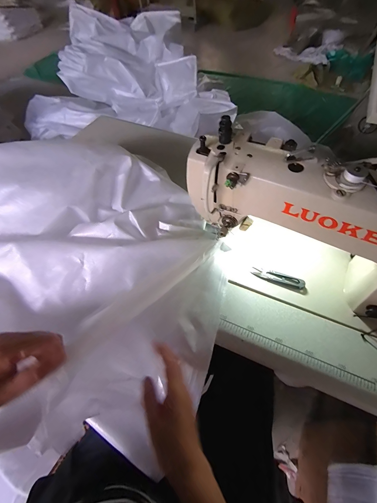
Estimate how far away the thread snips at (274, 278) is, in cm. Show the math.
Edge pixels: (250, 271), (305, 285)
Actual size ≈ 10.8 cm
Apparent size = √((305 − 250)² + (285 − 271)²) = 57 px
Focal length ≈ 240 px
Distance from the camera = focal length × actual size ÷ apparent size = 240 × 10.8 ÷ 57 = 45.5 cm
